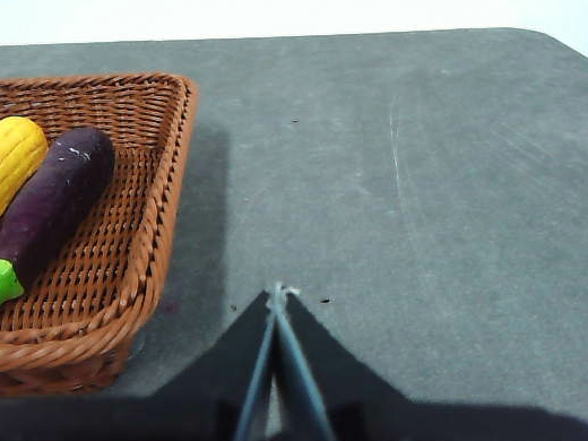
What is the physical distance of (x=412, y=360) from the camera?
26.4 centimetres

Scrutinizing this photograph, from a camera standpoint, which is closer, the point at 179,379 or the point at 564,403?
the point at 179,379

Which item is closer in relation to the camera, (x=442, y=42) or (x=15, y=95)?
(x=15, y=95)

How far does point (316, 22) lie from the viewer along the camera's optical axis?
2.293ft

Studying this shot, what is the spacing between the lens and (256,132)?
46.9cm

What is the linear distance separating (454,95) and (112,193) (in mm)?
361

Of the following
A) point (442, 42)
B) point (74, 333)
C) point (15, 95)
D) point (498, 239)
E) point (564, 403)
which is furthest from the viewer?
point (442, 42)

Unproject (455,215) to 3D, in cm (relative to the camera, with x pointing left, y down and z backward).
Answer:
(-11.4, -0.4, -36.5)

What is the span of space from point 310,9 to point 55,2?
33.5 centimetres

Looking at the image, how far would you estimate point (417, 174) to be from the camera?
41.0cm

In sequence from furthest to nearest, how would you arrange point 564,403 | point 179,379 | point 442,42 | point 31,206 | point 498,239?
point 442,42 → point 498,239 → point 31,206 → point 564,403 → point 179,379

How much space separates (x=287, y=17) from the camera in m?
0.692

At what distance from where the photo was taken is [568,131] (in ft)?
1.528

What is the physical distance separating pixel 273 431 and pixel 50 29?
0.650 meters

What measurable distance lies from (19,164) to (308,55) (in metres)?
0.402

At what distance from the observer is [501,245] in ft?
1.109

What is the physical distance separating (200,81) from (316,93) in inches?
5.24

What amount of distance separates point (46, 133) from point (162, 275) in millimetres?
245

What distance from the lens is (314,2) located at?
684mm

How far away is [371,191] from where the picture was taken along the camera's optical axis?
0.390 metres

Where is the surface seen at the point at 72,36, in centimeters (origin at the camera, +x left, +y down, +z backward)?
(30.1, -25.0, -68.2)

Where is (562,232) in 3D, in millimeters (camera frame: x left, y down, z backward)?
(-180, 8, -349)

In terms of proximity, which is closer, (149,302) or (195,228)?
(149,302)
